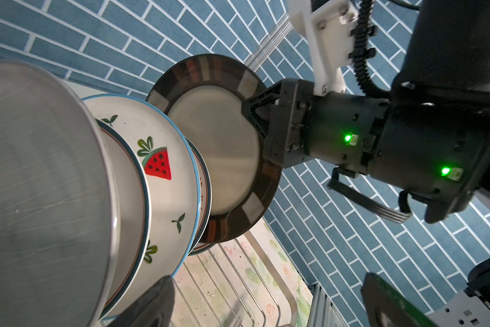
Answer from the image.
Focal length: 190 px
Please state the horizontal and vertical adjustment that aligns the gripper's axis with the plain grey plate at (x=50, y=176). Answer in a sentence.
It needs 14.8 cm left and 2.5 cm up.
what is distance of the red watermelon slice at (x=162, y=174) to the camera
Tell me briefly.
Looks like 20.3 cm.
How far does the arm still need to advance before the fingertips are even with the plain grey plate at (x=50, y=176)? Tell me briefly.
The plain grey plate at (x=50, y=176): 5.7 cm.
how far left-right is the red watermelon slice at (x=162, y=174) relative to the hand
Answer in a sentence.
My estimate is 10.8 cm left.
